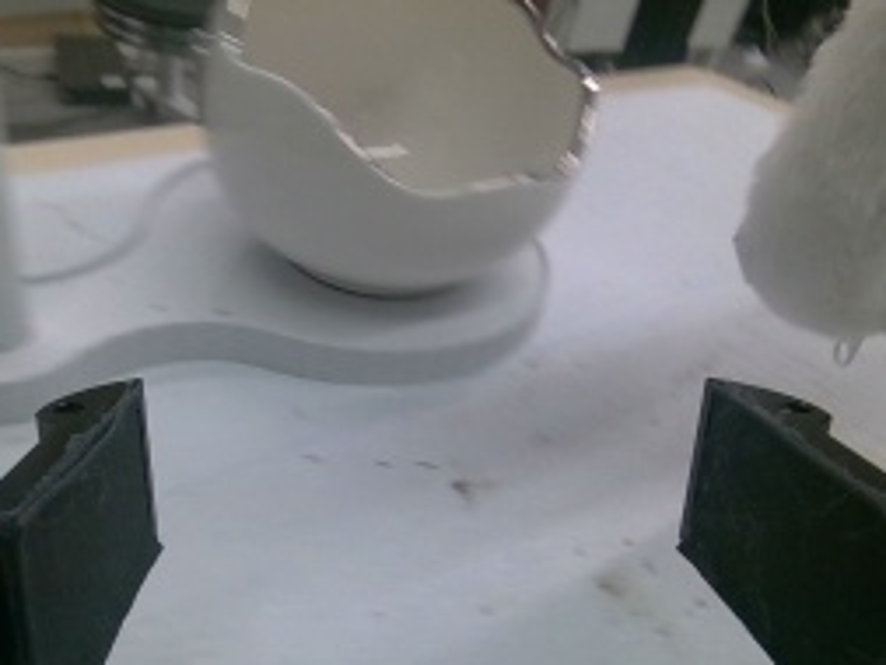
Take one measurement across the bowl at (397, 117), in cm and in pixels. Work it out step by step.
Physical size ≈ 12.4 cm
Edges: (211, 148), (583, 148)
Apparent size = 583 - 211 = 372 px
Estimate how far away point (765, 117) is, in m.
0.564
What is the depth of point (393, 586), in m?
0.204
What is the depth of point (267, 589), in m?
0.198
